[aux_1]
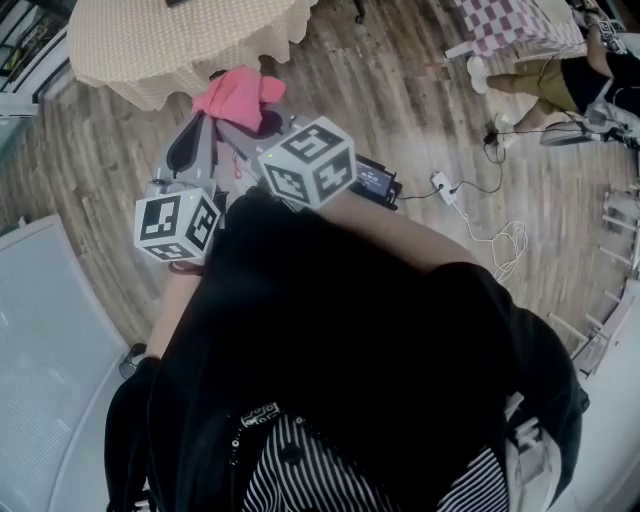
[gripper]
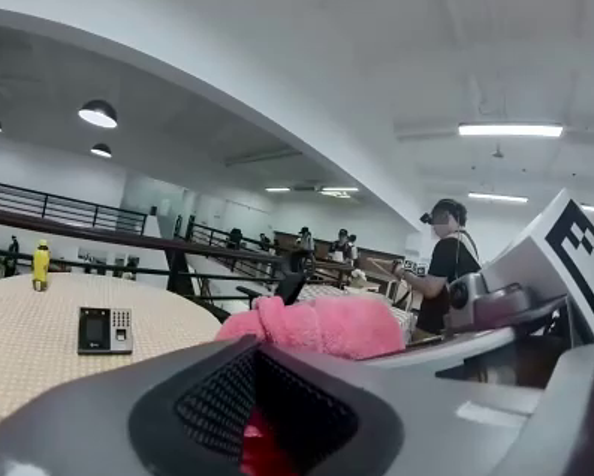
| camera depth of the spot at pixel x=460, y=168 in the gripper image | 17.5 ft |
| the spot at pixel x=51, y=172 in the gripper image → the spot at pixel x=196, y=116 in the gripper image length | 15.3 ft |
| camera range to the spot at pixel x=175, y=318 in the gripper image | 3.0 ft |
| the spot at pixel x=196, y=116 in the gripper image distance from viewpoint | 16.1 ft |
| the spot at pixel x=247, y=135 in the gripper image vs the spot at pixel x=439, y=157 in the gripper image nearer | The spot at pixel x=439, y=157 in the gripper image |
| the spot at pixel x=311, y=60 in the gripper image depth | 8.2 ft |
